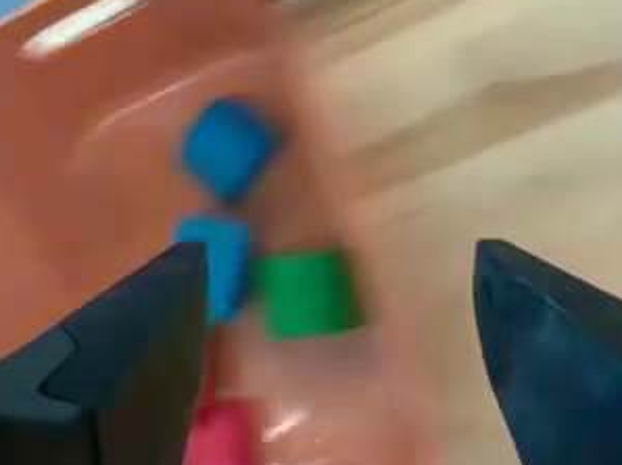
A gripper closing on the blue block near (232, 140) needs an opening of about 3 cm.
The depth at the blue block near (232, 140) is 27 cm.
